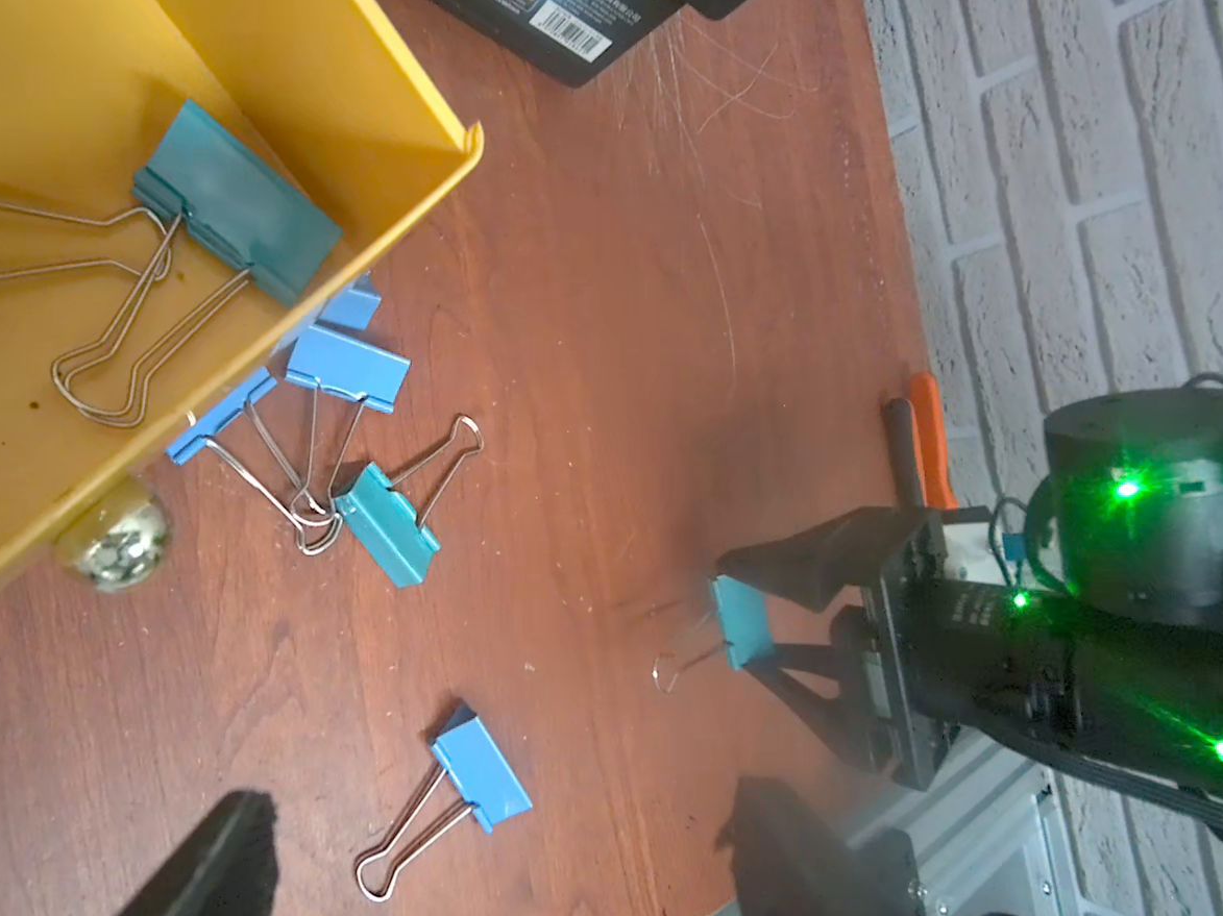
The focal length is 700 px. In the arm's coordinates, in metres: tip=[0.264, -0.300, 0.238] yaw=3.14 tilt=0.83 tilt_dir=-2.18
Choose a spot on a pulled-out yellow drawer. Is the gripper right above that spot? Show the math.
Pulled-out yellow drawer: at (284, 35)
Going straight down, the gripper lands at: (217, 634)
Gap right in the image ≈ -0.018 m, ignoring height (the point only appears right of the landing spot because of the viewpoint)
Gap up in the image ≈ 0.153 m
Image right, in the arm's axes = (cos(yaw), sin(yaw)) = (cos(3.14), sin(3.14)) = (-1.000, 0.002)
Image up, in the arm's axes = (-sin(yaw), cos(yaw)) = (-0.002, -1.000)
Move = gap right · image right + gap up · image up = -0.018 · (-1.000, 0.002) + 0.153 · (-0.002, -1.000) = (0.018, -0.153) m
Goal = tip + move = (0.264, -0.300) + (0.018, -0.153) = (0.282, -0.453) m
Length of the move = √(0.018² + (-0.153)²) = 0.154 m
Lined up (within 0.02 m)? 0.154 ≥ 0.02, so no
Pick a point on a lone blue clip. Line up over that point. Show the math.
Lone blue clip: at (482, 777)
Going straight down, the gripper lands at: (217, 634)
Gap right in the image ≈ 0.119 m
Gap up in the image ≈ -0.067 m
Image right, in the arm's axes = (cos(yaw), sin(yaw)) = (cos(3.14), sin(3.14)) = (-1.000, 0.002)
Image up, in the arm's axes = (-sin(yaw), cos(yaw)) = (-0.002, -1.000)
Move = gap right · image right + gap up · image up = 0.119 · (-1.000, 0.002) + (-0.067) · (-0.002, -1.000) = (-0.119, 0.067) m
Goal = tip + move = (0.264, -0.300) + (-0.119, 0.067) = (0.145, -0.233) m
Length of the move = √((-0.119)² + 0.067²) = 0.137 m
Lined up before the move (within 0.02 m)? 0.137 ≥ 0.02, so no
